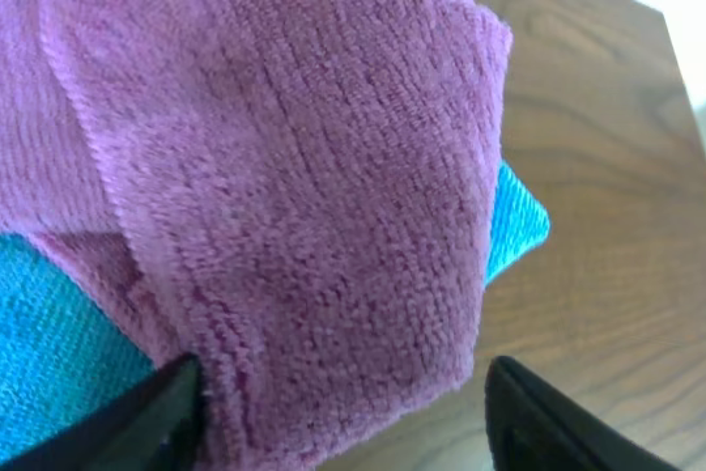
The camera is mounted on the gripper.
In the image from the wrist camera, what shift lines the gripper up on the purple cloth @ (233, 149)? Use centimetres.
left by 2.5 centimeters and up by 4.9 centimeters
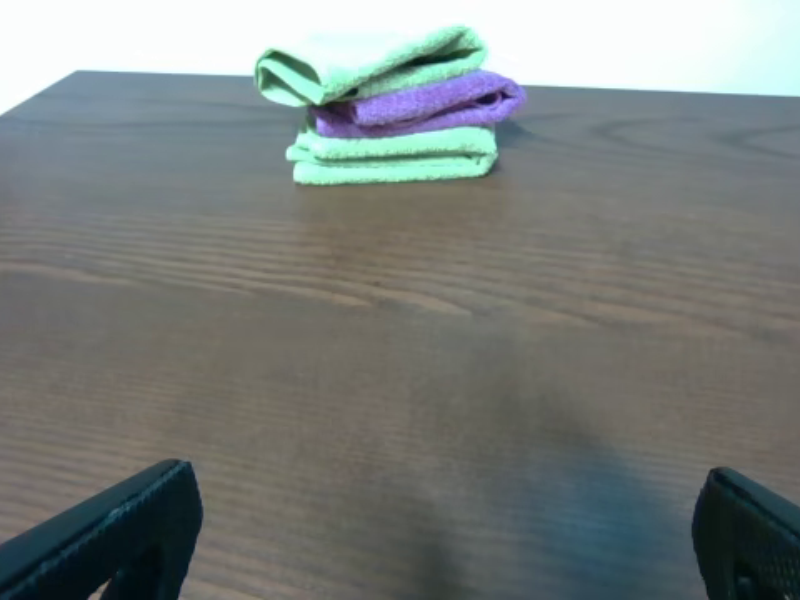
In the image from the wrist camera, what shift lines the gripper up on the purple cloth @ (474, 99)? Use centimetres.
right by 2.4 centimeters and up by 2.9 centimeters
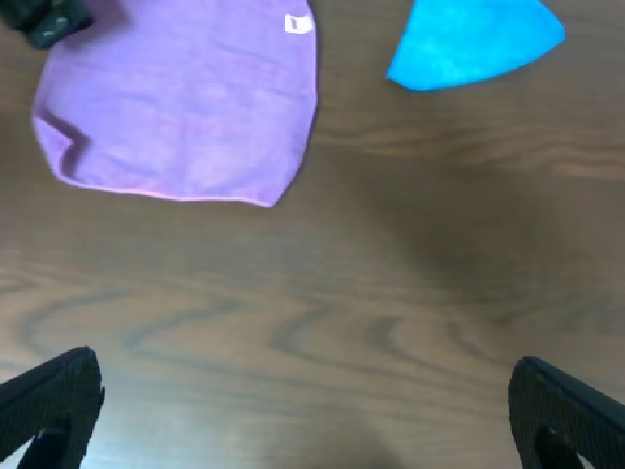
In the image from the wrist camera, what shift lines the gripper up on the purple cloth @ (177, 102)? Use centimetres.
left by 14.0 centimeters and up by 0.9 centimeters
